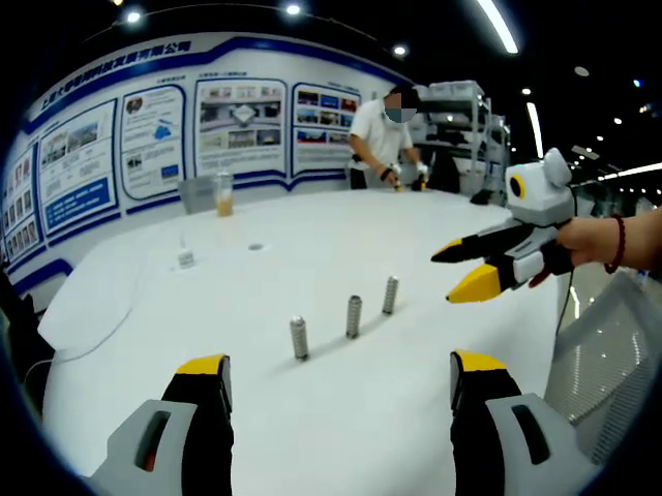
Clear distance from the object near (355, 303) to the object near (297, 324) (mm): 53
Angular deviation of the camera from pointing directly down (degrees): 67
